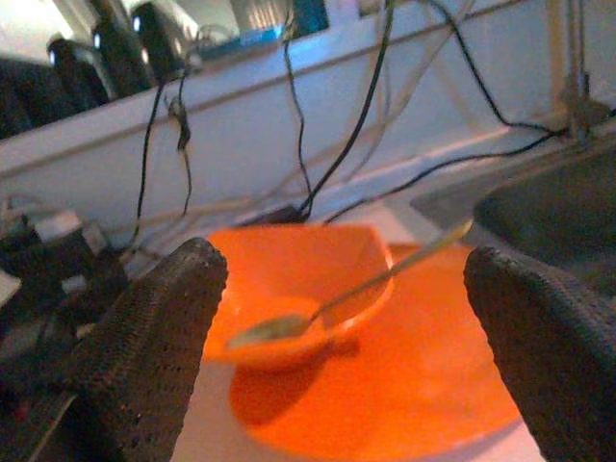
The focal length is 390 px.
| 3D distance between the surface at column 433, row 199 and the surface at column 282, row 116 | 22.9 centimeters. |
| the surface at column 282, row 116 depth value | 52.2 centimeters. |
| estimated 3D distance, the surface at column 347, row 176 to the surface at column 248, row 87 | 18.6 centimeters. |
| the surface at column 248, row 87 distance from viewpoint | 50.2 centimeters. |
